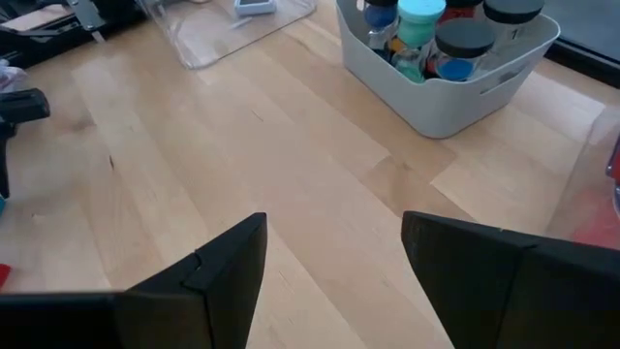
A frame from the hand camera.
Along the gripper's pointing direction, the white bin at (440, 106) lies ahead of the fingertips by 194 mm.
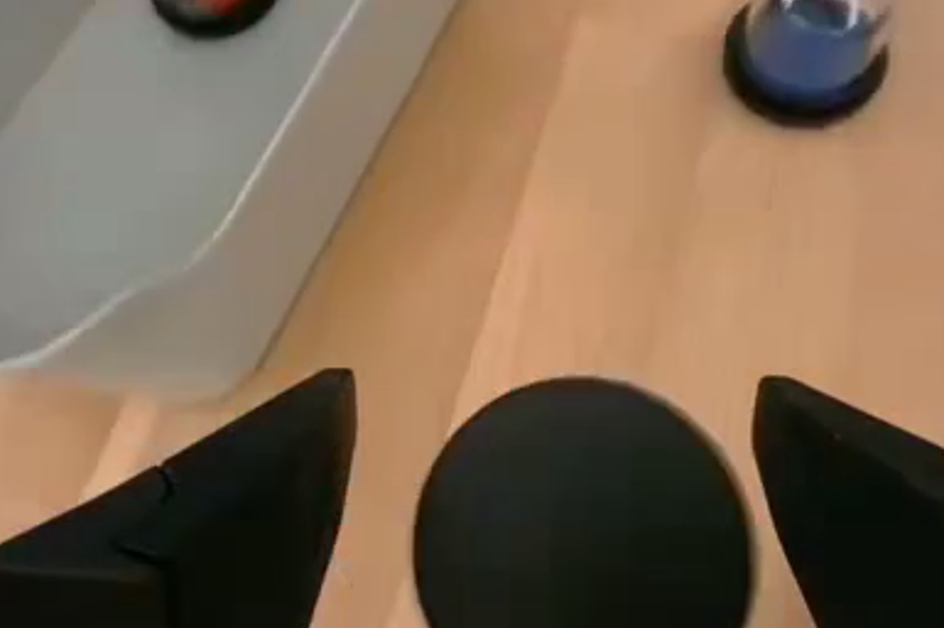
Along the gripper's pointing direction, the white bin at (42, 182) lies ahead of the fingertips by 156 mm.
